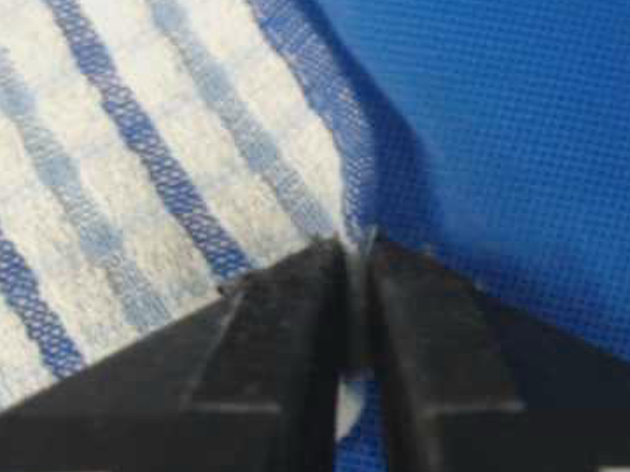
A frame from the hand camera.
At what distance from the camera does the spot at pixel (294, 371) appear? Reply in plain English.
Its depth is about 3.8 inches.
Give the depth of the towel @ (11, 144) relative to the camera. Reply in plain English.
It's roughly 6.6 inches from the lens.
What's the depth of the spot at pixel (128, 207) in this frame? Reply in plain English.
Somewhere near 6.5 inches.
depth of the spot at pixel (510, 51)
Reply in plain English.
6.6 inches.
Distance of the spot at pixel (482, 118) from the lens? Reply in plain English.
Around 6.6 inches.
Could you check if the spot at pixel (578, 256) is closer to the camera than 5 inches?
No
